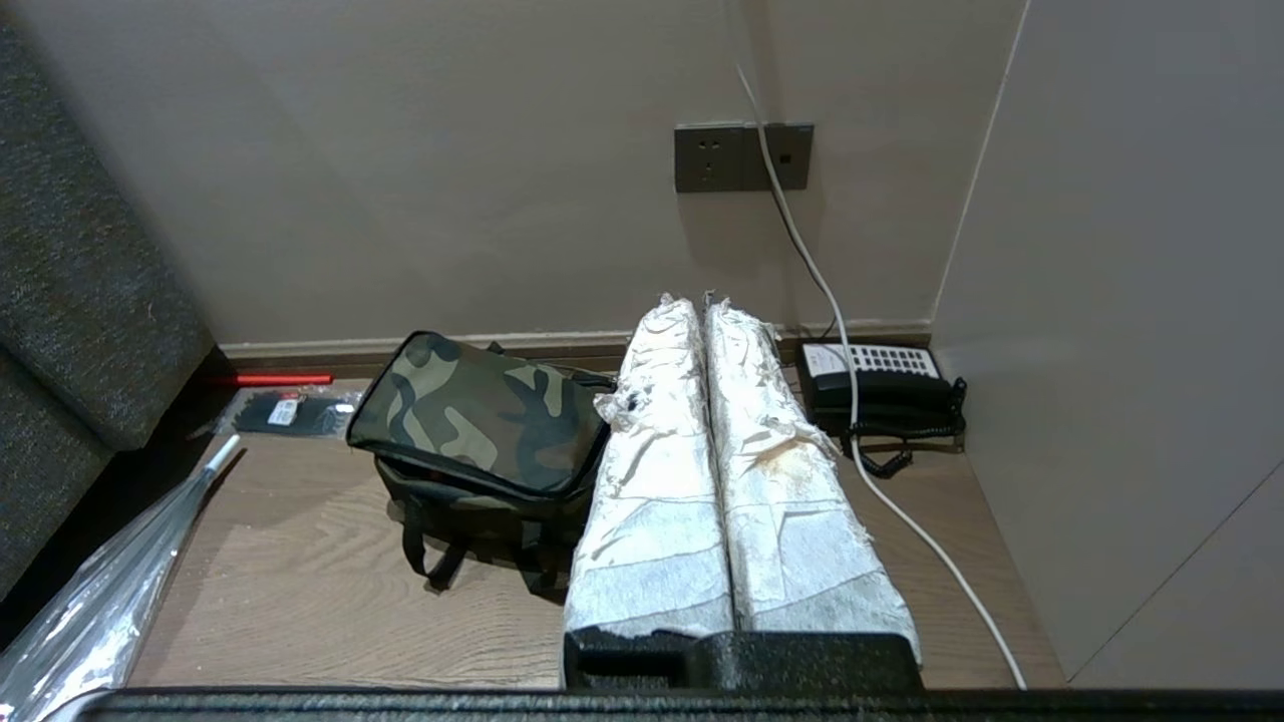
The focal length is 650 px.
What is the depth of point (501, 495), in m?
0.746
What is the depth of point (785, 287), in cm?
100.5
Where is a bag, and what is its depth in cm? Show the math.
Position in the image: (483, 422)
Endpoints: (433, 587), (502, 351)
Size in pixels = √((502 - 433)² + (587 - 351)²) = 246 px
Physical size ≈ 31.8 cm
Depth = focal length × physical size / size in pixels = 650 × 31.8 / 246 = 84.0 cm
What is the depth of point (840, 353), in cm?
102.4
